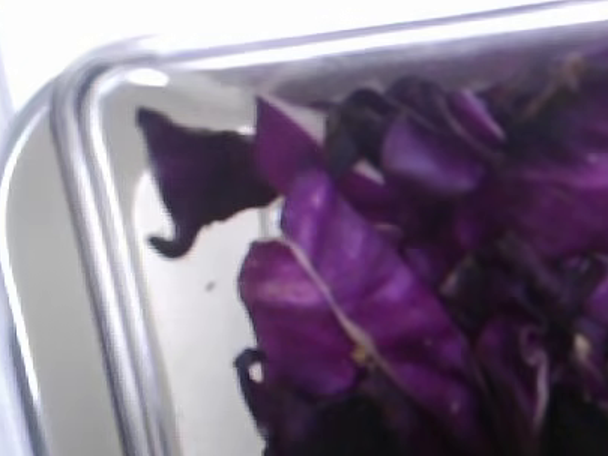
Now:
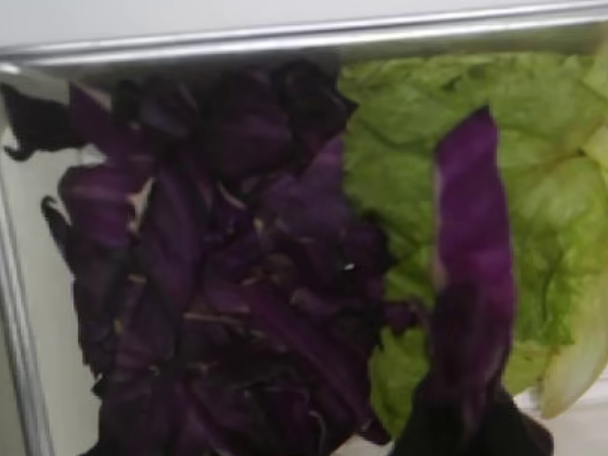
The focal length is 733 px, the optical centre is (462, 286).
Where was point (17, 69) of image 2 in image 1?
[165, 79]
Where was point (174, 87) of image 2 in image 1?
[452, 99]
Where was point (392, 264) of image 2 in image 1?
out of view
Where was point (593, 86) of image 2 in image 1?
out of view
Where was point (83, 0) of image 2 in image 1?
out of view
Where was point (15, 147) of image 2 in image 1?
[168, 235]
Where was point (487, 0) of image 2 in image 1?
out of view
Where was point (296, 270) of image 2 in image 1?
out of view
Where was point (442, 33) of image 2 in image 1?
out of view
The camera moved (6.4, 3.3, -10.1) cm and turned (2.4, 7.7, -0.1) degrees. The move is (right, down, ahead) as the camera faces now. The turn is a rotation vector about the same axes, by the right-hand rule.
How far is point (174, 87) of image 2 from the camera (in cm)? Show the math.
In image 1: (452, 99)
Lens distortion: small
Corrected for the turn = (452, 99) rotated by (-2.4, -7.7, 0.1) degrees = (354, 129)
Shift in x = 354 - 174 = 180 px
Pixels from centre = 354 - 462 = -108 px
Depth = (focal length × move right - pixels from centre × move ahead) / shift = (733 × 6.4 - (-108) × (-10.1)) / 180 = (4691.2 - 1090.8) / 180 = 3600.4 / 180 = 20.0 cm
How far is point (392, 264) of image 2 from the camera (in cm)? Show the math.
In image 1: out of view, so can't triangulate
Depth ≈ 22.8 cm
